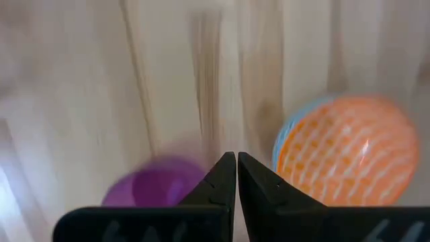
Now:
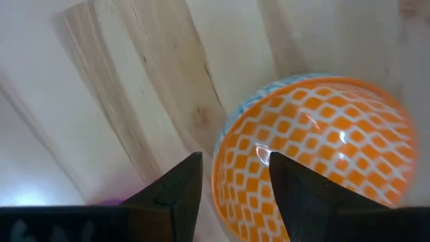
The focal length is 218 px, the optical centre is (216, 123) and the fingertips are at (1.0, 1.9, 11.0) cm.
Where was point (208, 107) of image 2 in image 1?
[272, 104]
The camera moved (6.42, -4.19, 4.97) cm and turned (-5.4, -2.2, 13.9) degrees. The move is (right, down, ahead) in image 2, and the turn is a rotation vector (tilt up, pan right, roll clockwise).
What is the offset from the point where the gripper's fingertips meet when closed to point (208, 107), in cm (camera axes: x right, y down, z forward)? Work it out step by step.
In image 1: (272, 104)
Lens distortion: small
Corrected for the turn = (272, 104) rotated by (5.4, 2.2, -13.9) degrees = (273, 69)
Parallax in x = 273 − 208 = 65 px
Pixels from centre = 273 − 216 = 57 px
Depth = (focal length × move right − pixels from centre × move ahead) ÷ parallax = (218 × 6.42 − 57 × 4.97) ÷ 65 = (1399.56 − 283.29) ÷ 65 = 1116.27 ÷ 65 = 17.2 cm
Right of the camera = (x − centre x) × depth ÷ focal length = (208 − 216) × 17.2 ÷ 218 = -0.6 cm
Down from the camera = (y − centre y) × depth ÷ focal length = (107 − 123) × 17.2 ÷ 218 = -1.3 cm
Offset = (right, down, depth) − fingertips = (-0.6, -1.3, 17.2) − (1.0, 1.9, 11.0) = (-1.6, -3.2, 6.2) cm
Between the fingers? no
